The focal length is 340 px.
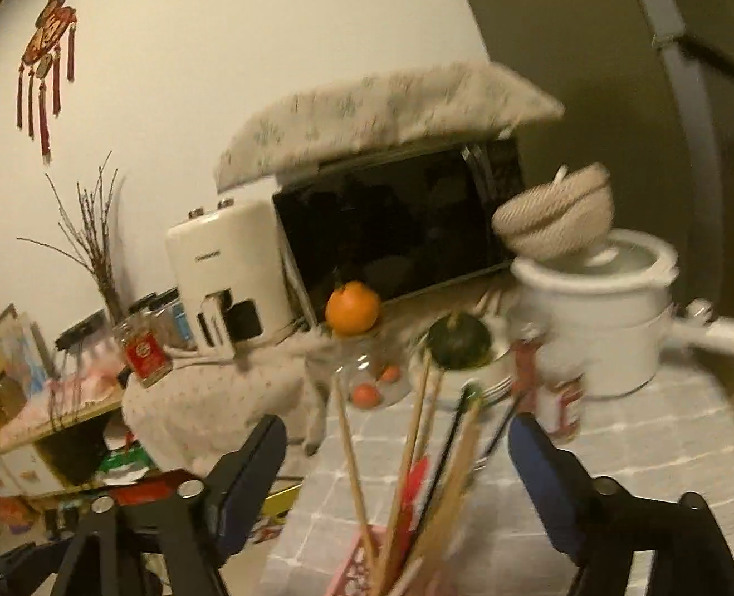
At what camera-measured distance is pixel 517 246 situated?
41.6cm

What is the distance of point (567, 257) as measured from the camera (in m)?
0.379

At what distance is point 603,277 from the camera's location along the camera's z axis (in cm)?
33.4

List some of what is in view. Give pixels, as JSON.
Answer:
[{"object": "chopsticks", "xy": [352, 469]}]

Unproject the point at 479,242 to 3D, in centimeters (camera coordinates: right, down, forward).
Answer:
(19.6, -10.0, 57.9)

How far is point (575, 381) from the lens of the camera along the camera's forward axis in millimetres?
304

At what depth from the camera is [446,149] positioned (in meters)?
0.525

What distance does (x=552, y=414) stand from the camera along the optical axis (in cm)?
32.4

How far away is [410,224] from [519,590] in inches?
20.69

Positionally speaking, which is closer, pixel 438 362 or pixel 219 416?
pixel 438 362

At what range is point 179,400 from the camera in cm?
59.9

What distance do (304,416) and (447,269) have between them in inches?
15.18

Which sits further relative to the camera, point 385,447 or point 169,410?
point 169,410

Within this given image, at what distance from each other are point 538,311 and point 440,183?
283 mm

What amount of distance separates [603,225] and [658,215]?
0.240m

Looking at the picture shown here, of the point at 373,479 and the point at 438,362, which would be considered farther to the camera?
the point at 438,362

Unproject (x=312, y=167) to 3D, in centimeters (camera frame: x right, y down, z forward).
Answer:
(-8.7, -20.5, 50.7)

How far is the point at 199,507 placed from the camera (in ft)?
0.233
